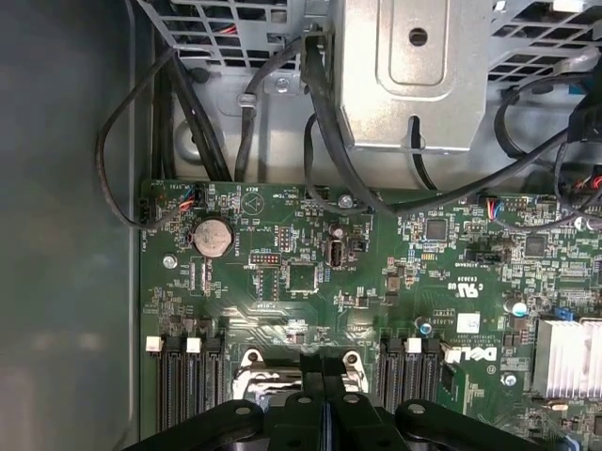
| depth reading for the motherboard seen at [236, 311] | 0.208 m |
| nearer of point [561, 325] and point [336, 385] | Point [336, 385] |
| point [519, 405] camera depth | 0.219 m |
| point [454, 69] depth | 0.121 m |
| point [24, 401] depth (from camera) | 0.119 m |
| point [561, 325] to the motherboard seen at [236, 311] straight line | 0.184 m |
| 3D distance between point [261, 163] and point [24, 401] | 0.151 m |
